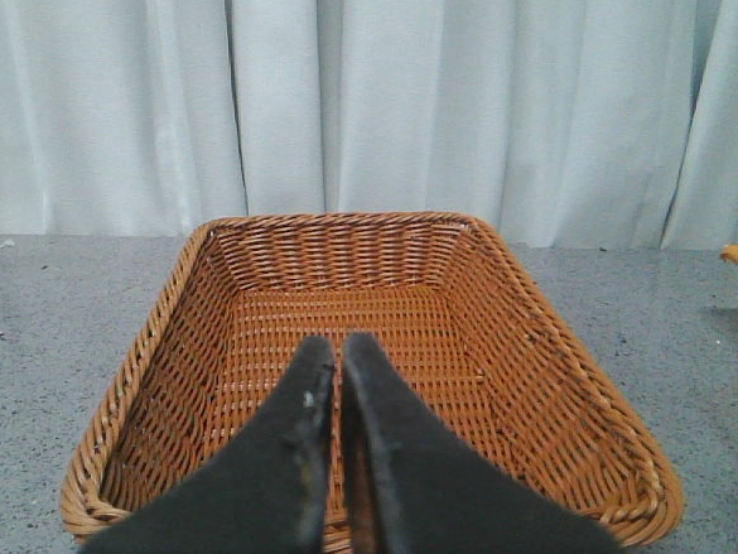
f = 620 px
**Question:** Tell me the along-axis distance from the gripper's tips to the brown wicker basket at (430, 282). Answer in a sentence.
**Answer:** The forward distance from the fingertips along the tool axis to the brown wicker basket is 37.5 centimeters.

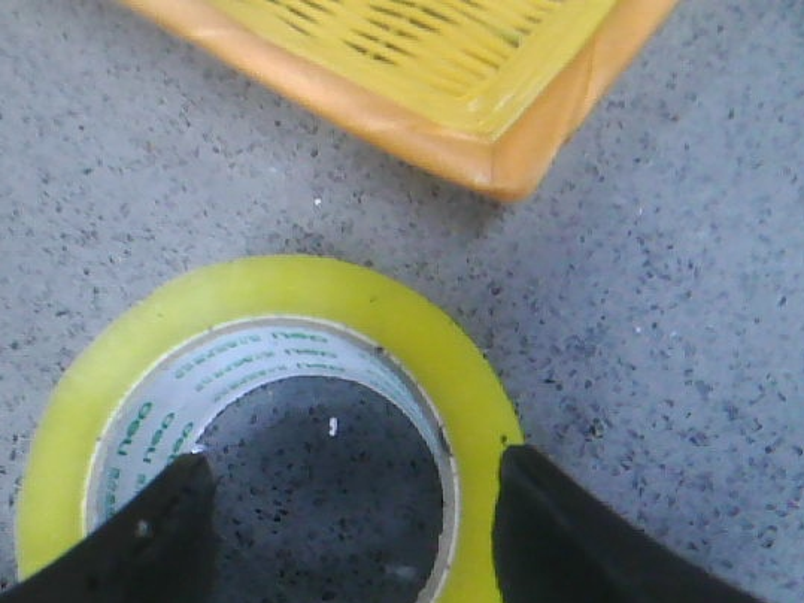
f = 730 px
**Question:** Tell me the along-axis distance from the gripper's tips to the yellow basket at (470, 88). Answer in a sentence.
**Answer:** The forward distance from the fingertips along the tool axis to the yellow basket at (470, 88) is 13.2 centimeters.

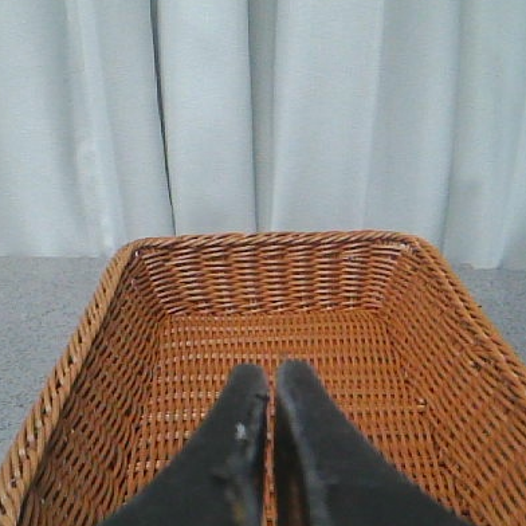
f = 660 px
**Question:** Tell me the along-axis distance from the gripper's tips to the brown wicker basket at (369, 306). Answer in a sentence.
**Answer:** The forward distance from the fingertips along the tool axis to the brown wicker basket at (369, 306) is 37.6 centimeters.

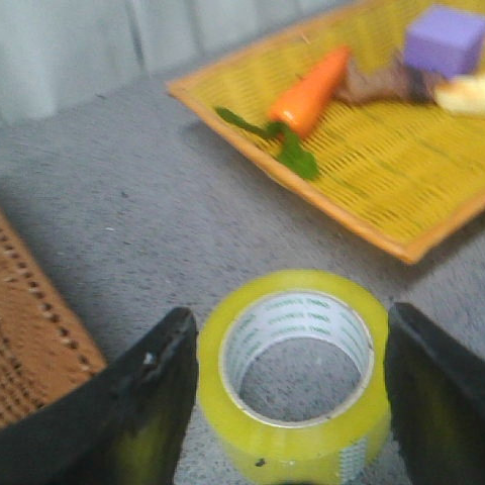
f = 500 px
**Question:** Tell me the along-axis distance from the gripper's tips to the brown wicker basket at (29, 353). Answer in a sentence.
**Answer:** The forward distance from the fingertips along the tool axis to the brown wicker basket at (29, 353) is 15.6 centimeters.

